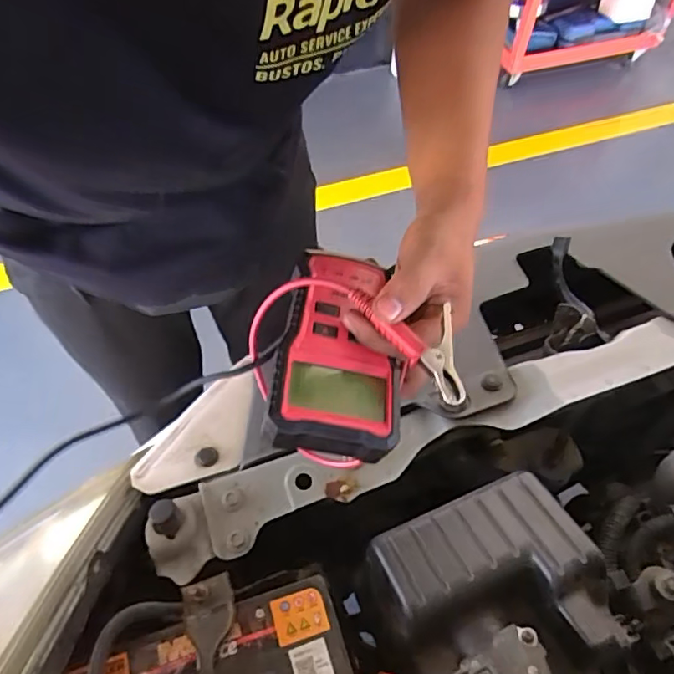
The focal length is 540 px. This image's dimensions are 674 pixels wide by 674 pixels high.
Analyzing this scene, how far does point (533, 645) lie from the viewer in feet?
1.176

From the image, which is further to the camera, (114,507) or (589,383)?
(589,383)

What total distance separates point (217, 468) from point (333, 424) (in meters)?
0.198

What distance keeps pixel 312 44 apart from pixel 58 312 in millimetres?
454

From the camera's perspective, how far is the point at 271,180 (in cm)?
51.8

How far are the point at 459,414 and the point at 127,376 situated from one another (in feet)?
1.326

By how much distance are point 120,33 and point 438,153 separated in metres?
0.232

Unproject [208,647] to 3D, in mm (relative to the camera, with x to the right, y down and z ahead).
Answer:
(-88, 213, 368)

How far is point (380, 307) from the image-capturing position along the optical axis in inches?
13.17

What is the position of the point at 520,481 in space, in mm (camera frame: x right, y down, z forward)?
(153, 120, 447)

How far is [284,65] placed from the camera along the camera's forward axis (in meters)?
0.288

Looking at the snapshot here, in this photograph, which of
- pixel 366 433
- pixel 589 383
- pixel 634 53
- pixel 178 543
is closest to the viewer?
pixel 366 433

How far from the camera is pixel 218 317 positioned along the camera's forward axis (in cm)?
77.5

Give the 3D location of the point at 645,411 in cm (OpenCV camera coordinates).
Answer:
(39.0, 9.4, 67.8)

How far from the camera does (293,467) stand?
0.465 metres

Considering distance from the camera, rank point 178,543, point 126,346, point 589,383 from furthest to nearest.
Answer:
point 126,346 > point 589,383 > point 178,543

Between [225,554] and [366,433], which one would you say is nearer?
[366,433]

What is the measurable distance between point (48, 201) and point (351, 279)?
269mm

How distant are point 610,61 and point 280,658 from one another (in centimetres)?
266.9

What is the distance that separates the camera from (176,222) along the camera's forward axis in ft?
1.559

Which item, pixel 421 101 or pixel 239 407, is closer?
pixel 421 101

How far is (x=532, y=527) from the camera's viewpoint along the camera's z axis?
0.416m

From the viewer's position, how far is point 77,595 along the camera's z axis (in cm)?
36.8
